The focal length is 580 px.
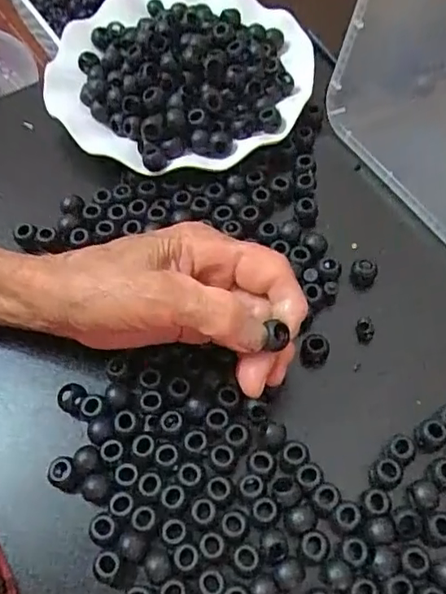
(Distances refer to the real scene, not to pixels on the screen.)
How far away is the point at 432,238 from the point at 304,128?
0.369 feet

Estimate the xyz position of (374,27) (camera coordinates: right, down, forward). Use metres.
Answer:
(0.094, -0.167, 0.359)

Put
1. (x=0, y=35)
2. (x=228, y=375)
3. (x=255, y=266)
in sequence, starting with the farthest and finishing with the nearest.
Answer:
1. (x=0, y=35)
2. (x=228, y=375)
3. (x=255, y=266)

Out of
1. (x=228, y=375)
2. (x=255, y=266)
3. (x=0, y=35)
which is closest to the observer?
(x=255, y=266)

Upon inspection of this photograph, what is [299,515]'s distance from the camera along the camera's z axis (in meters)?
0.280

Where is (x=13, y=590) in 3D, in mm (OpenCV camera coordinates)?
(-140, 196, 386)

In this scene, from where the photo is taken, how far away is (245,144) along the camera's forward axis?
1.235ft

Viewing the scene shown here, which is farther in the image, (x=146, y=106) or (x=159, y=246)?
(x=146, y=106)

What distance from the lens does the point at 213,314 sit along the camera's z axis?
10.11 inches

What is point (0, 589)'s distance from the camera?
38.0 centimetres

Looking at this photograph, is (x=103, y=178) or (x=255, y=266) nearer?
(x=255, y=266)

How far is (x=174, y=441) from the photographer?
30.1 cm

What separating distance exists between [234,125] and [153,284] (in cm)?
16.5

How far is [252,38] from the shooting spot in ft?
1.365

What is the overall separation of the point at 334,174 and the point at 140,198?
13.2cm

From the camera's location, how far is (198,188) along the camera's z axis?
1.228 feet

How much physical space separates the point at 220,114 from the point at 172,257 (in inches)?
5.77

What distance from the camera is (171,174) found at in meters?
0.376

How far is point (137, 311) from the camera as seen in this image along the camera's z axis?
0.841 ft

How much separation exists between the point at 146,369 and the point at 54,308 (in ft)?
0.218

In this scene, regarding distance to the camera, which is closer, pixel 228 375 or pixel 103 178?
pixel 228 375

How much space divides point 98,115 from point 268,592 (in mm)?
317

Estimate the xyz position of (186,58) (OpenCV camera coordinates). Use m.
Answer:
(-0.025, -0.168, 0.411)
